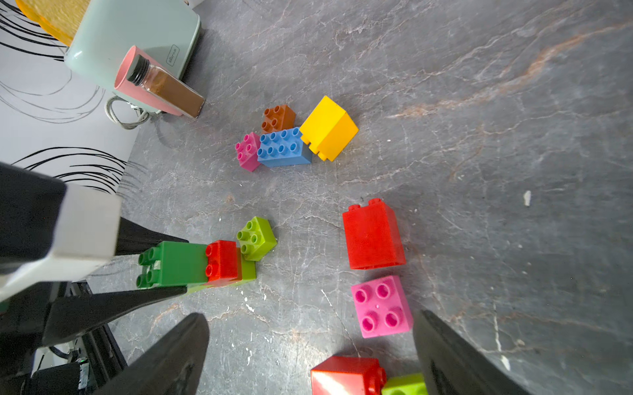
Prompt: Which way in the image, up or down, should the robot move the tall red brick located at column 373, row 236 to put it at the blue brick located at column 285, row 146?
1: up 2: down
Response: 1

Prompt: Based on the image, should the gripper go right or left to steer clear of the blue brick located at column 285, row 146?
1: right 2: left
Response: 1

Prompt: Considering the location of the tall red brick located at column 373, row 236, what displacement along the camera's left/right, up/down and forward/back would the orange brick located at column 278, row 118 need to reach it?
1: 79 mm to the left / 109 mm down / 104 mm back 2: 79 mm to the right / 109 mm down / 104 mm back 3: 79 mm to the right / 109 mm up / 104 mm back 4: 79 mm to the left / 109 mm up / 104 mm back
Response: 2

Prompt: which direction in depth does the blue brick located at column 285, row 146 travel to get to the tall red brick located at column 373, row 236: farther from the camera or closer to it?
1: farther 2: closer
Response: 2

Prompt: The gripper won't move. Which way, right or left in this image, does the pink brick located at column 379, row 306 have to travel to get in line with it?
1: left 2: right
Response: 1

